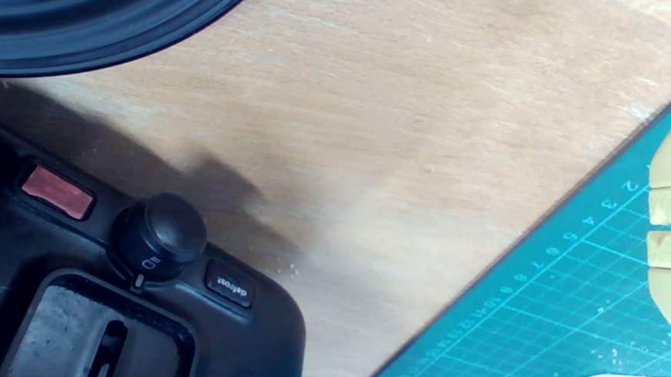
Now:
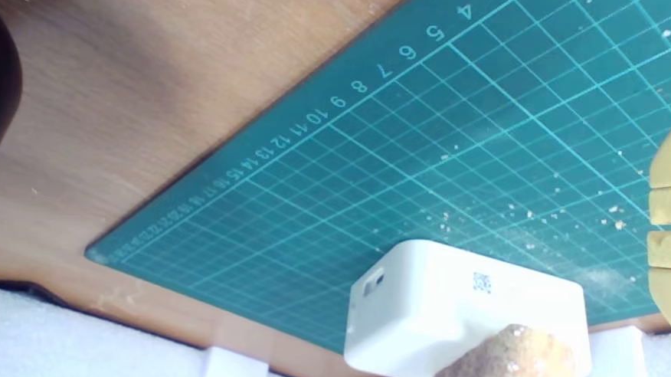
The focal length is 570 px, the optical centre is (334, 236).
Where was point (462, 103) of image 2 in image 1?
[603, 272]
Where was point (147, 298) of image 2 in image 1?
out of view
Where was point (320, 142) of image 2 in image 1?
[497, 318]
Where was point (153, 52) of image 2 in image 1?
[371, 287]
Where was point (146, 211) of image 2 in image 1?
out of view
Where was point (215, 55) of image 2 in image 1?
[414, 280]
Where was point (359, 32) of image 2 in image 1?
[514, 246]
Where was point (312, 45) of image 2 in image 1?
[481, 260]
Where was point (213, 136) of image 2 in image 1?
[413, 329]
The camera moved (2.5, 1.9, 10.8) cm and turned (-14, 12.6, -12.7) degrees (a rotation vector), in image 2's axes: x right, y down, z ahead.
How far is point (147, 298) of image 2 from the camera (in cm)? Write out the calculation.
Same point in image 1: out of view, so can't triangulate
Depth ≈ 51.3 cm
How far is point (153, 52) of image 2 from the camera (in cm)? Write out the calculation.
Same point in image 1: (371, 287)
Lens distortion: small
Without the rotation = (371, 287) rotated by (14, -12.6, 12.7) degrees = (248, 140)
Parallax in x = 248 − 153 = 95 px
Pixels from centre = 248 − 334 = -86 px
Depth = (focal length × move right − pixels from centre × move ahead) / parallax = (570 × 2.5 − (-86) × 10.8) / 95 = (1425 − (-928.8)) / 95 = 2353.8 / 95 = 24.8 cm
